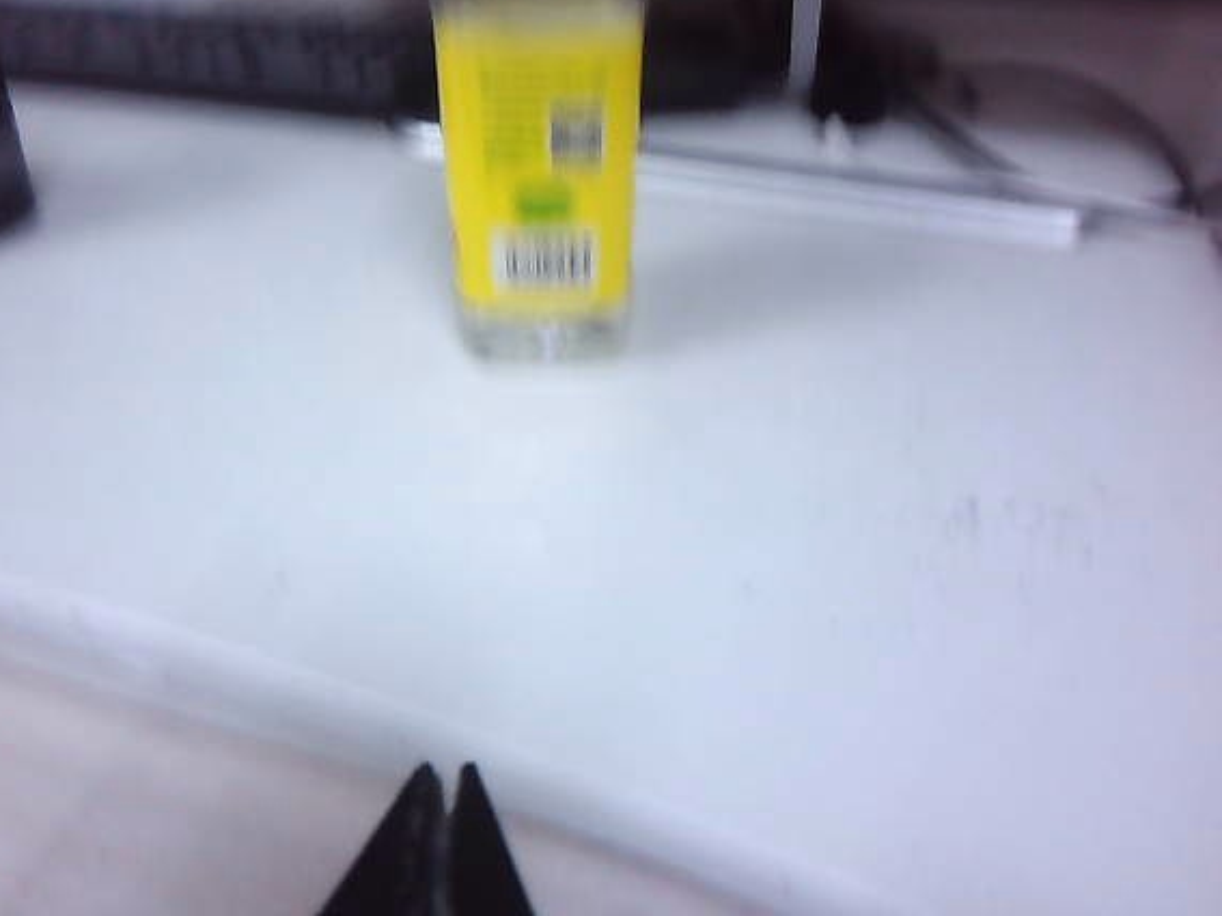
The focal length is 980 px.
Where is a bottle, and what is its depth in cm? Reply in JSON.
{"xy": [537, 128], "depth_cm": 26.7}
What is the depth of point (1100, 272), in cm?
37.2
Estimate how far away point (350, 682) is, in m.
0.208
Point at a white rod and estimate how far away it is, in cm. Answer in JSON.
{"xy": [856, 199], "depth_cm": 42.0}
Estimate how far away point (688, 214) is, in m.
0.412
